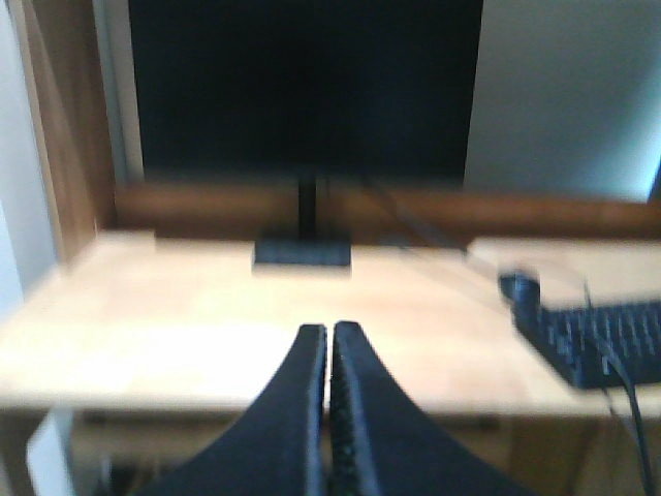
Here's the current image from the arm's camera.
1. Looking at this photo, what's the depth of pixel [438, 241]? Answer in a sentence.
The estimated depth of pixel [438, 241] from the camera is 988 mm.
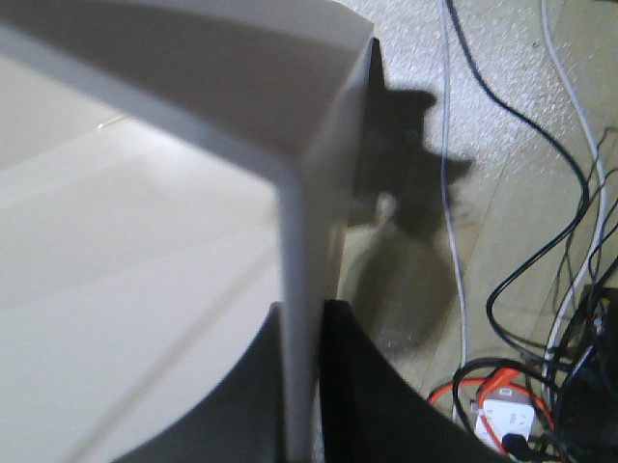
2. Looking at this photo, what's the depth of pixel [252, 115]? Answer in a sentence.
The estimated depth of pixel [252, 115] from the camera is 82 mm.
